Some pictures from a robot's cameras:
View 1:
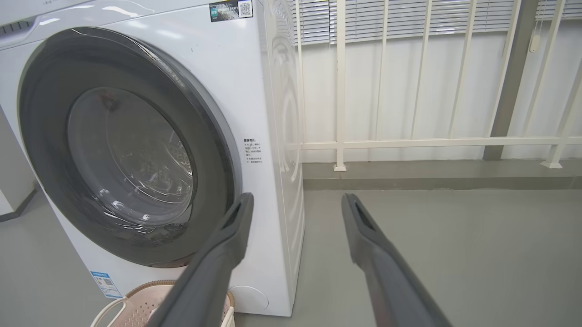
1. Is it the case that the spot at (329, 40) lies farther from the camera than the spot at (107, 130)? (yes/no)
yes
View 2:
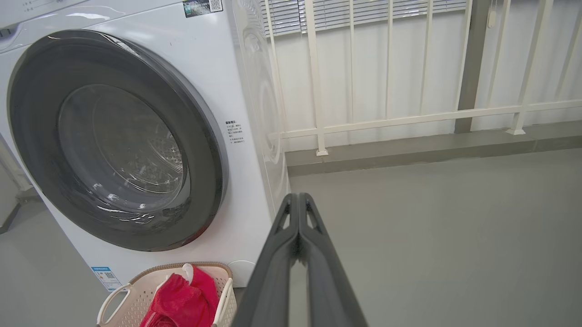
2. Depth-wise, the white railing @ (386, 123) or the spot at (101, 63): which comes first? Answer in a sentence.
The spot at (101, 63) is closest.
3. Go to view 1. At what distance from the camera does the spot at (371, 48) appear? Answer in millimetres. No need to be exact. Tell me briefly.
Somewhere near 1168 mm.
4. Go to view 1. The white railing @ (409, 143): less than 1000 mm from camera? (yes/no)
no
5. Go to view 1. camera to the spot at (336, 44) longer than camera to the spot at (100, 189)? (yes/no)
yes
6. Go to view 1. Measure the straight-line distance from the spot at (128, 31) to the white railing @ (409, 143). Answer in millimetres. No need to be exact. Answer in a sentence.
My estimate is 1284 mm.
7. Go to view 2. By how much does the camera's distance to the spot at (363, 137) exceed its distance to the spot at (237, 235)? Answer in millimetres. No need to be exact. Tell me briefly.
921 mm more distance.
